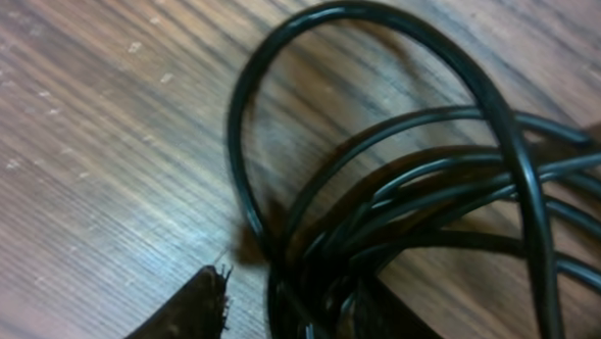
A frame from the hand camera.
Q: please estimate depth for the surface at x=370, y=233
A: 9.9 cm.
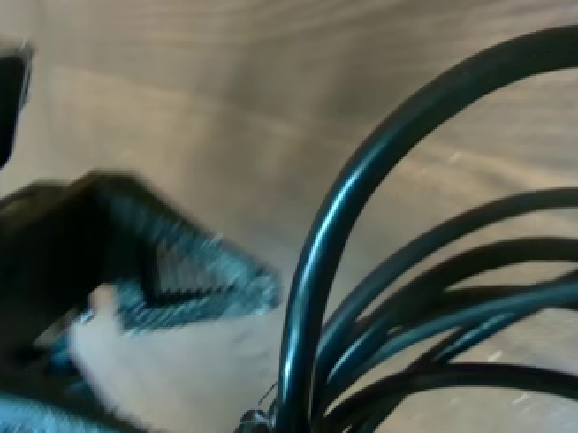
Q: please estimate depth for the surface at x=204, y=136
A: 42.6 cm.
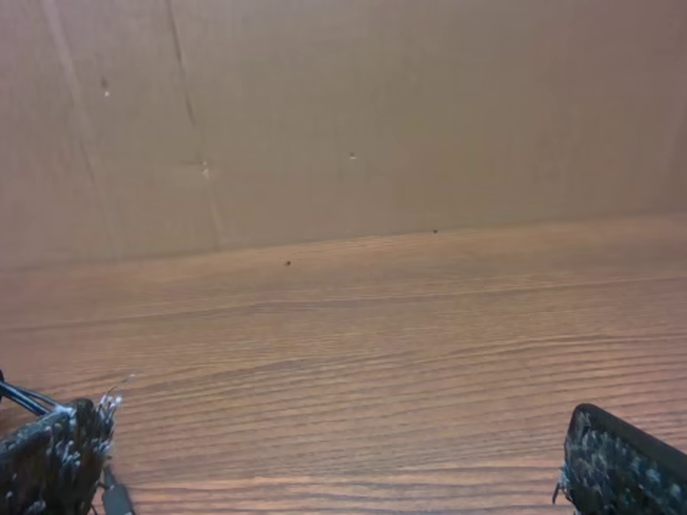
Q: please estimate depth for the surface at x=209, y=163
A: 59.4 cm.
